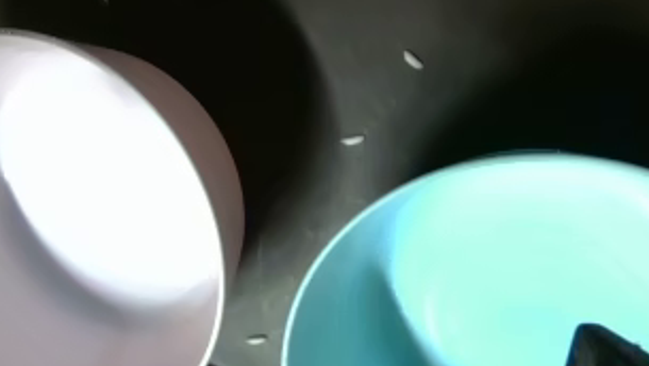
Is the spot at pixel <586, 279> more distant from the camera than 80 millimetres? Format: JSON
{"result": true}

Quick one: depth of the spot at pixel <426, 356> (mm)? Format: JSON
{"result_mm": 213}

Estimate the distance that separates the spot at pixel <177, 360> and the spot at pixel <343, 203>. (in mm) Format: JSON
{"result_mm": 67}

